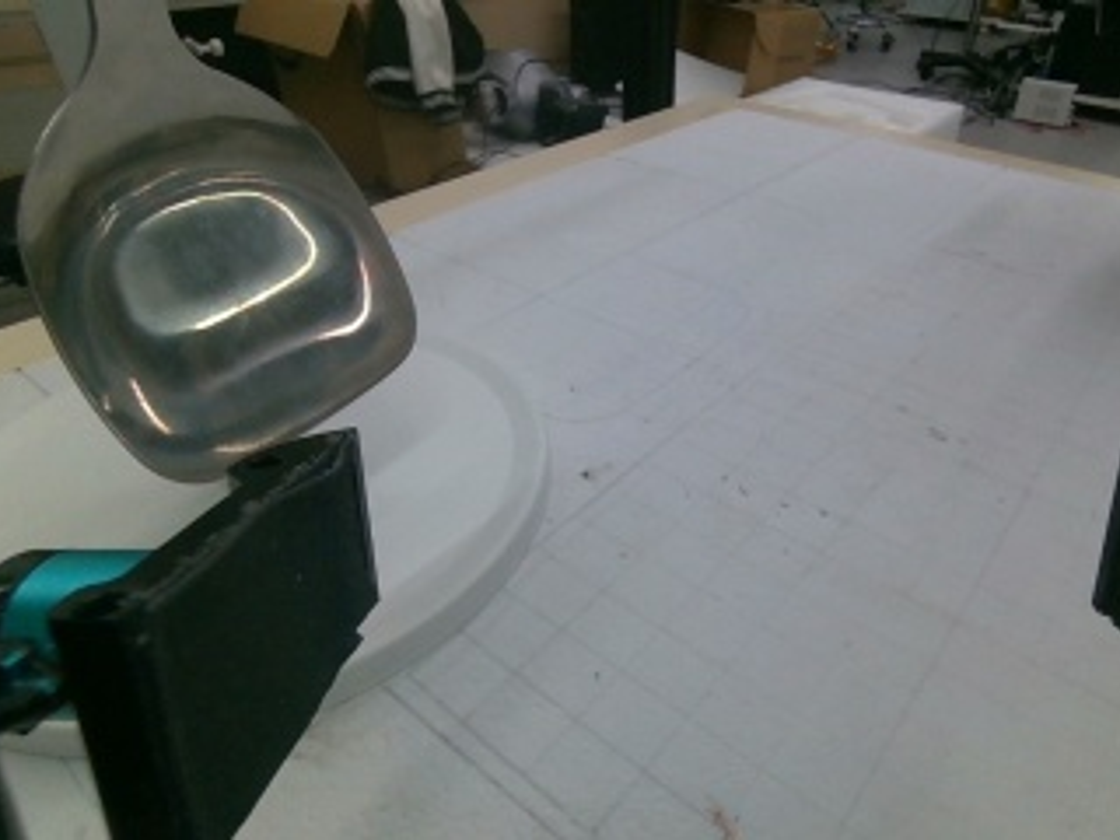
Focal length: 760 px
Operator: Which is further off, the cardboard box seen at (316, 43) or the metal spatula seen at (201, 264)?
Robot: cardboard box
